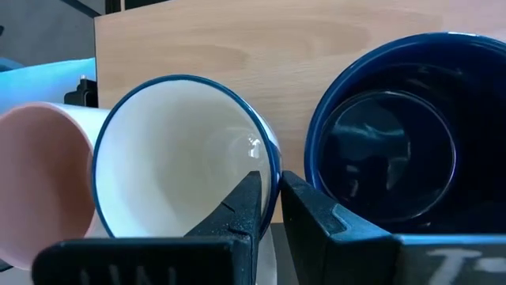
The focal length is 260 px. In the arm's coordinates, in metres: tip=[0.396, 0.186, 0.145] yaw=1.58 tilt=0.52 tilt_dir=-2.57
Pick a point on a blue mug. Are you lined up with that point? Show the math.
Blue mug: pixel (406, 141)
Where the gripper would land: (276, 186)
Error right in the image: about 0.071 m
Error up in the image: about 0.024 m
Image right, in the arm's axes = (cos(yaw), sin(yaw)) = (cos(1.58), sin(1.58)) = (-0.009, 1.000)
Image up, in the arm's axes = (-sin(yaw), cos(yaw)) = (-1.000, -0.009)
Move = error right * image right + error up * image up = 0.071 * (-0.009, 1.000) + 0.024 * (-1.000, -0.009) = (-0.025, 0.071) m
New position = tip + move = (0.396, 0.186) + (-0.025, 0.071) = (0.371, 0.257) m
Length of the move = sqrt((-0.025)^2 + 0.071^2) = 0.075 m
Lined up (within 0.02 m)? 0.075 >= 0.02, so no
